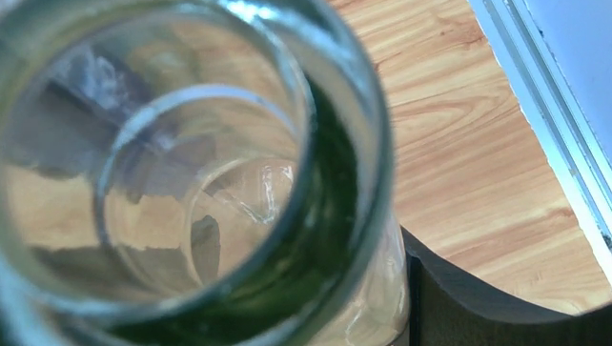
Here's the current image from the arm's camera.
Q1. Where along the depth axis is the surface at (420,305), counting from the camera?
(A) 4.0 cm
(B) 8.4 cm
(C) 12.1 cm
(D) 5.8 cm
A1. (B) 8.4 cm

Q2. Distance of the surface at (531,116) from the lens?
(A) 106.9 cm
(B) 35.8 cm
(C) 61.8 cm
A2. (B) 35.8 cm

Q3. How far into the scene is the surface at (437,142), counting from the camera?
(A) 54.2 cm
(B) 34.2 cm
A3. (B) 34.2 cm

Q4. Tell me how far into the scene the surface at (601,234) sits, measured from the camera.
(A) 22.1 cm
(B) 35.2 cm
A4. (B) 35.2 cm

